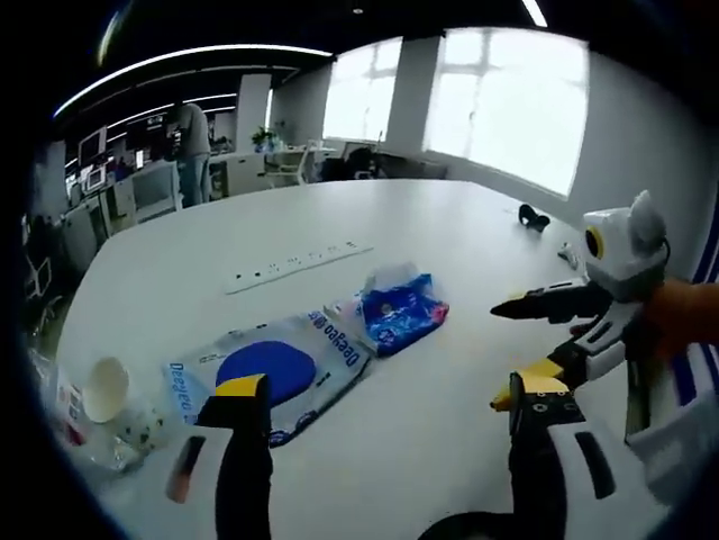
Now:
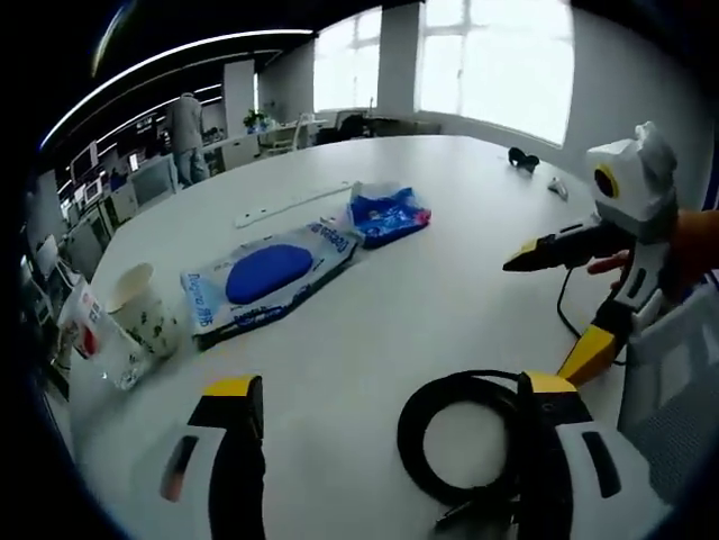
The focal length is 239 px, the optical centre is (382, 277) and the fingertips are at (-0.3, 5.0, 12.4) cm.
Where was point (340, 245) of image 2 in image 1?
[350, 357]
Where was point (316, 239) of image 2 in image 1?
[319, 339]
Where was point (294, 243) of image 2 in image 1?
[294, 342]
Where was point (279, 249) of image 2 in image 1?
[275, 347]
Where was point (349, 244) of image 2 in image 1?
[360, 358]
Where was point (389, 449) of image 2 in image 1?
out of view
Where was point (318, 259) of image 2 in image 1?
[322, 371]
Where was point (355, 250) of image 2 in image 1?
[367, 365]
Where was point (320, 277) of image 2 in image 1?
[326, 400]
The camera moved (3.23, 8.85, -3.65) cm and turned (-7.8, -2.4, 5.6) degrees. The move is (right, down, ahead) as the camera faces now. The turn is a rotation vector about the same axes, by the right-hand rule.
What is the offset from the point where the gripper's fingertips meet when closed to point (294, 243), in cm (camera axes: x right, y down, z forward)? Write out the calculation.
Same point in image 1: (294, 342)
Lens distortion: too large to triangulate
Depth by eye ≈ 29.2 cm
Right of the camera ≈ -11.4 cm
Down from the camera ≈ -4.4 cm
From the fingertips = (right, down, depth) - fingertips = (-11.4, -4.4, 29.2) - (-0.3, 5.0, 12.4) = (-11.1, -9.4, 16.8) cm
Between the fingers? no
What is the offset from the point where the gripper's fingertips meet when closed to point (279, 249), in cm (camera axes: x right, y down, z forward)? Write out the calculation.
Same point in image 1: (275, 347)
Lens distortion: too large to triangulate
Depth by eye ≈ 27.6 cm
Right of the camera ≈ -13.0 cm
Down from the camera ≈ -3.5 cm
From the fingertips = (right, down, depth) - fingertips = (-13.0, -3.5, 27.6) - (-0.3, 5.0, 12.4) = (-12.7, -8.5, 15.2) cm
Between the fingers? no
